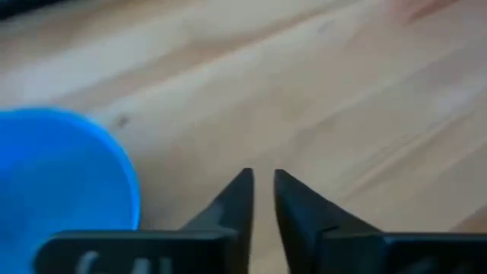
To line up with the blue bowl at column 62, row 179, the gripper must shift left.
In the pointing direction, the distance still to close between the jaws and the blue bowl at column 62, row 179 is 6.4 centimeters.
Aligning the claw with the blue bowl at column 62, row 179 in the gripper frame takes 14.7 centimeters to the left and 3.4 centimeters down.
